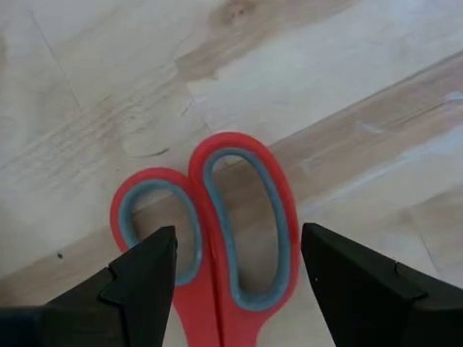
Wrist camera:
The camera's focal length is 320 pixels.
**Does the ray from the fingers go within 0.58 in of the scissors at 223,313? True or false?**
False.

